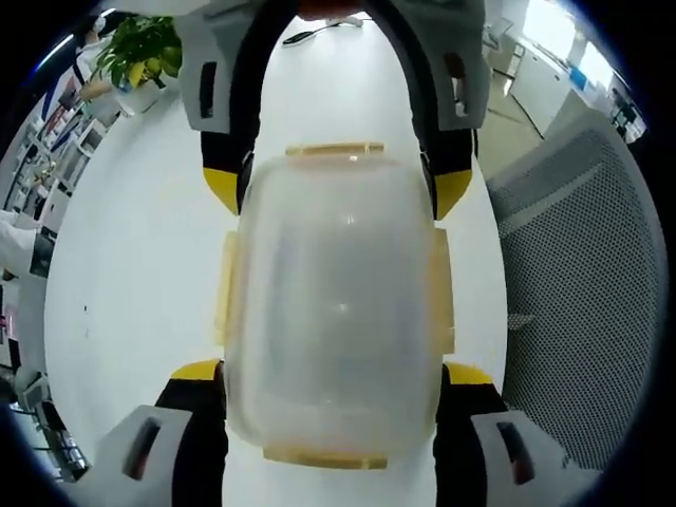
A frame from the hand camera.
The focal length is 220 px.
Operator: Estimate the real-world distance between point column 323, row 132 and point column 512, row 224.
Robot: 236mm
Operator: Next: point column 512, row 373 or point column 157, row 280, which is closer to the camera?
Robot: Point column 512, row 373
Operator: If I'm looking through this camera, how far away is point column 220, row 376?
Robot: 82mm
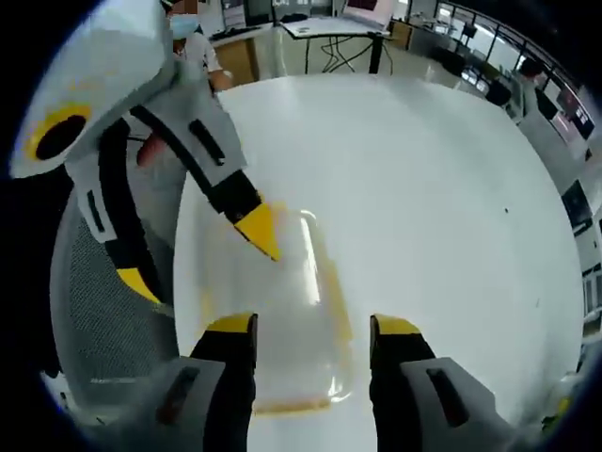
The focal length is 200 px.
Operator: Estimate the real-world distance between point column 318, row 160 and point column 348, row 130.
Robot: 96mm
Operator: Next: point column 270, row 74 or point column 238, row 289, which is closer to the camera?
Robot: Point column 238, row 289
Operator: If I'm looking through this camera, how far away is the container at column 292, row 330?
Robot: 199mm
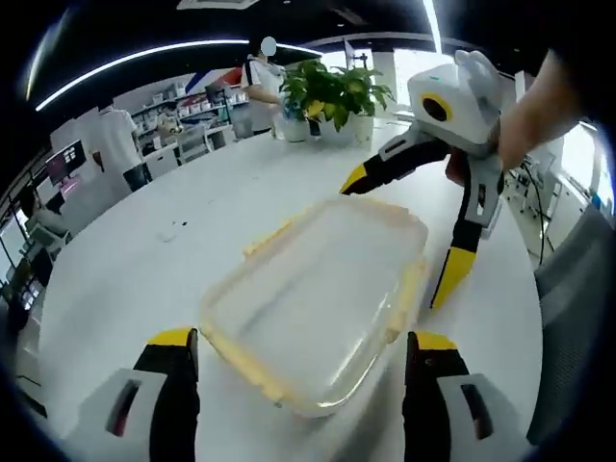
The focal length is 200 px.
Operator: Estimate the real-world distance between point column 235, row 208 and the round white worktop at column 192, row 221.
Robot: 87mm
Operator: Next: point column 153, row 173 or the round white worktop at column 192, row 221, which is closer to the camera?
Robot: The round white worktop at column 192, row 221
Operator: If I'm looking through this camera, how far away is point column 343, row 89?
Robot: 506mm
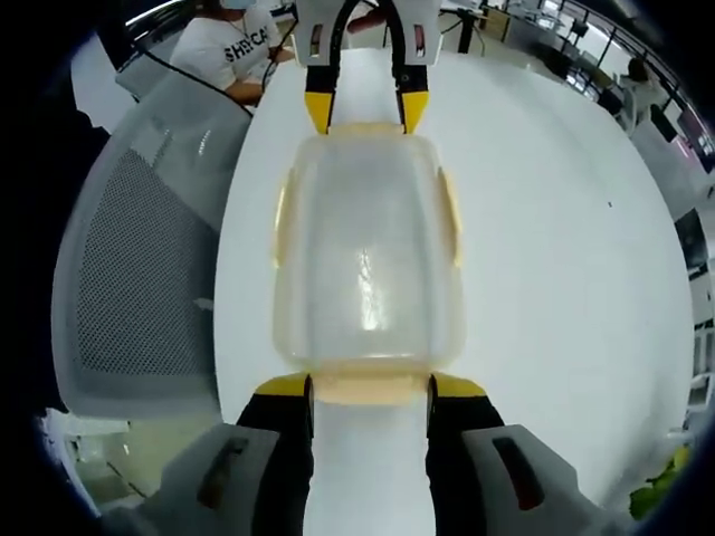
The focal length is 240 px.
Operator: Estimate the real-world distance between point column 398, row 323 and the container at column 369, row 257.
Robot: 57mm
Operator: Next: point column 253, row 258 or the container at column 369, row 257, which is closer to the camera?
Robot: The container at column 369, row 257
Operator: If I'm looking through this camera, how far away is point column 163, row 248?
Robot: 186mm
